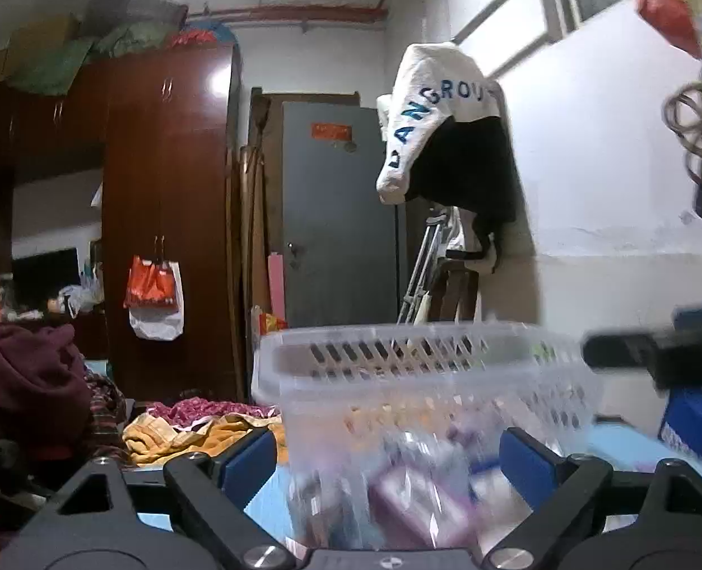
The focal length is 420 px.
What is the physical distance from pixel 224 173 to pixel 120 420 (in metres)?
1.683

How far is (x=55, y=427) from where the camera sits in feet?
2.174

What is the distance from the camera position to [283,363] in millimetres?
391

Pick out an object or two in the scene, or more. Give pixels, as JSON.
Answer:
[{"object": "clear plastic basket", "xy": [432, 355]}]

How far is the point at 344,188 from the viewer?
2.721 m

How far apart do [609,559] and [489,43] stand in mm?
1784

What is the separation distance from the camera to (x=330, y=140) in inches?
105.45

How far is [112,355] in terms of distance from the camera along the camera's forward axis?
217.6cm

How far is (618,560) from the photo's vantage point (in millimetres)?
45

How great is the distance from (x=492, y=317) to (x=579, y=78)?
0.944m

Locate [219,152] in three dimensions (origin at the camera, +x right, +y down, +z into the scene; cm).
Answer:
(-76.3, -77.9, 225.7)

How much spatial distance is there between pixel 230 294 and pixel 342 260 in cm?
78.6

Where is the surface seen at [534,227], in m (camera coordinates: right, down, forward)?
(0.584, -0.199, 1.243)

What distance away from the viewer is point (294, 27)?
280.3cm

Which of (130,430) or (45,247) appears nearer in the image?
(130,430)

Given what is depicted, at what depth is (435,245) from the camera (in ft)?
6.194

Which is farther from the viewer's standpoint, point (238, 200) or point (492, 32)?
point (238, 200)

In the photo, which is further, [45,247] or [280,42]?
[280,42]
